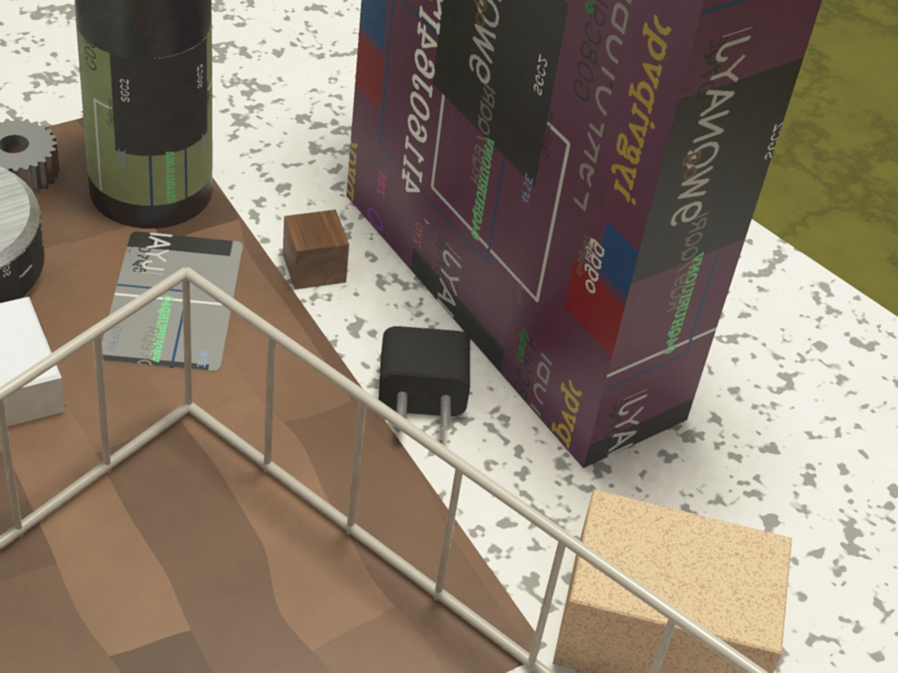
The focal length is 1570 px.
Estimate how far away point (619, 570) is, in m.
0.538
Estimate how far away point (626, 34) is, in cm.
55.0
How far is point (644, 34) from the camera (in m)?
0.542
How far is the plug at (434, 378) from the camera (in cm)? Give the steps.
True size ≈ 3.9 cm
Edges: (379, 374), (470, 382)
Size in the image = √((470 - 379)² + (382 - 374)²) = 91 px
Distance = focal length × true size / size in the image = 1570 × 3.9 / 91 = 67.3 cm
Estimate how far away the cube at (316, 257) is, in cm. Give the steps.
True size ≈ 3.5 cm
Edges: (311, 212), (320, 285)
Size in the image = √((320 - 311)² + (285 - 212)²) = 74 px
Distance = focal length × true size / size in the image = 1570 × 3.5 / 74 = 74.3 cm
